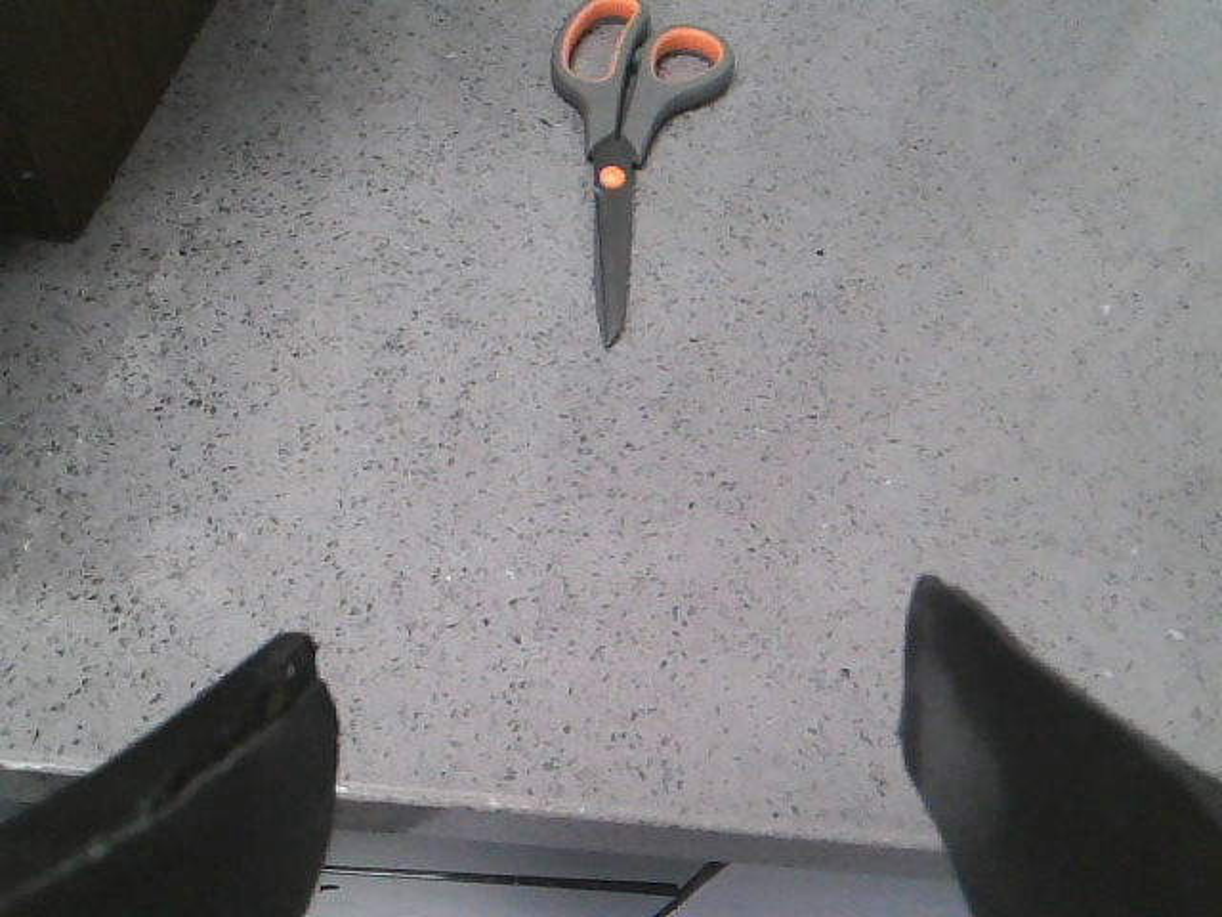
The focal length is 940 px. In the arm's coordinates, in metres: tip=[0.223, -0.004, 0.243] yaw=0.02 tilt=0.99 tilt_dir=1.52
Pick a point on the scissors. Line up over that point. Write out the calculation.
Scissors: at (625, 104)
Going straight down, the gripper lands at: (570, 908)
Gap right in the image ≈ 0.018 m
Gap up in the image ≈ 0.306 m
Image right, in the arm's axes = (cos(yaw), sin(yaw)) = (cos(0.02), sin(0.02)) = (1.000, 0.020)
Image up, in the arm's axes = (-sin(yaw), cos(yaw)) = (-0.020, 1.000)
Move = gap right × image right + gap up × image up = 0.018 × (1.000, 0.020) + 0.306 × (-0.020, 1.000) = (0.012, 0.306) m
New position = tip + move = (0.223, -0.004) + (0.012, 0.306) = (0.235, 0.302) m
Length of the move = √(0.012² + 0.306²) = 0.306 m
Lined up already (within 0.02 m)? 0.306 ≥ 0.02, so no
